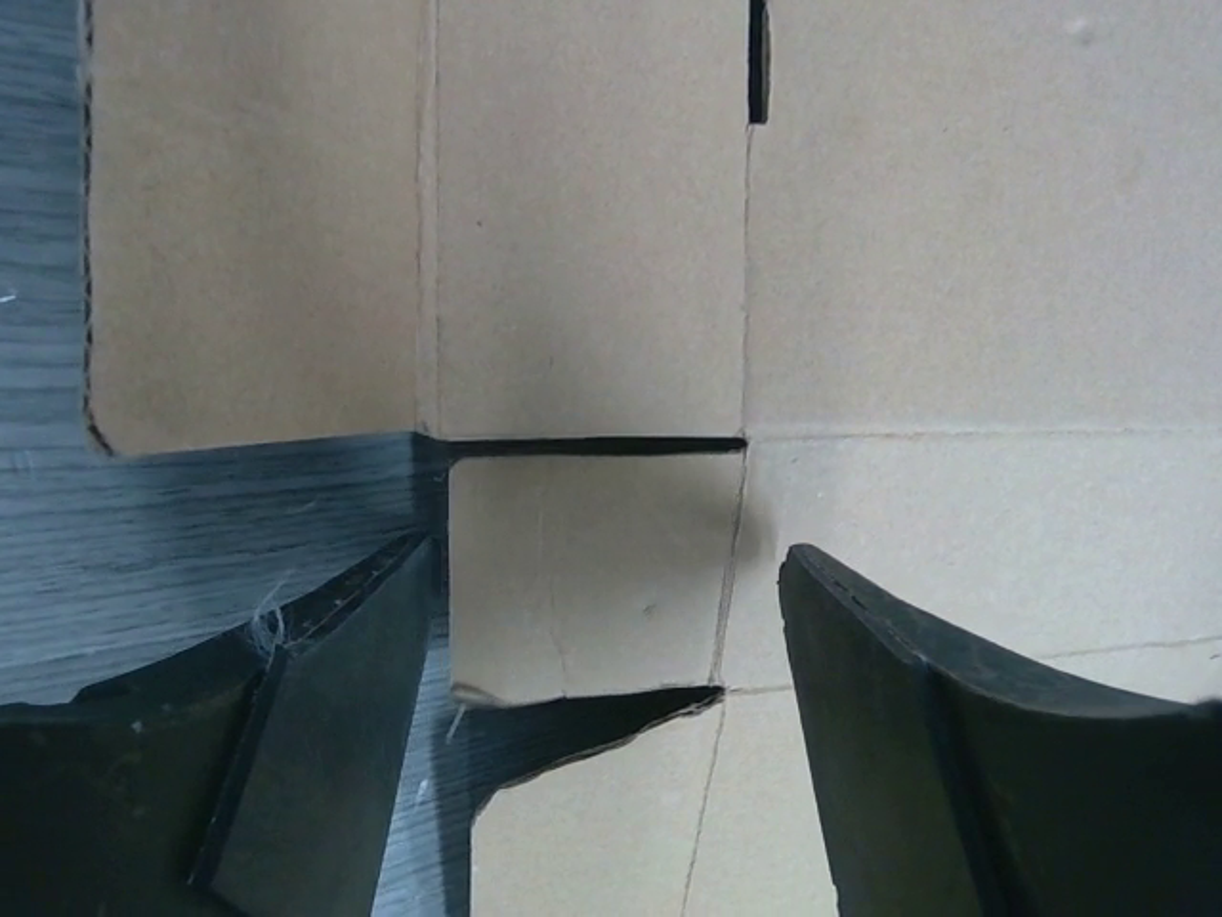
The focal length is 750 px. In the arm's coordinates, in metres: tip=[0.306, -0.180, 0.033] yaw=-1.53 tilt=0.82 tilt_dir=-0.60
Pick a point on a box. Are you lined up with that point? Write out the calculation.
Box: pixel (455, 218)
Spot straight below the gripper: (590, 541)
Gap right in the picture ≈ -0.023 m
Gap up in the picture ≈ 0.062 m
Picture right, in the arm's axes = (cos(yaw), sin(yaw)) = (cos(-1.53), sin(-1.53)) = (0.041, -0.999)
Picture up, in the arm's axes = (-sin(yaw), cos(yaw)) = (0.999, 0.041)
Move = gap right × picture right + gap up × picture up = -0.023 × (0.041, -0.999) + 0.062 × (0.999, 0.041) = (0.061, 0.026) m
Goal = tip + move = (0.306, -0.180) + (0.061, 0.026) = (0.367, -0.154) m
Distance to move = √(0.061² + 0.026²) = 0.066 m
Lined up (within 0.02 m)? 0.066 ≥ 0.02, so no
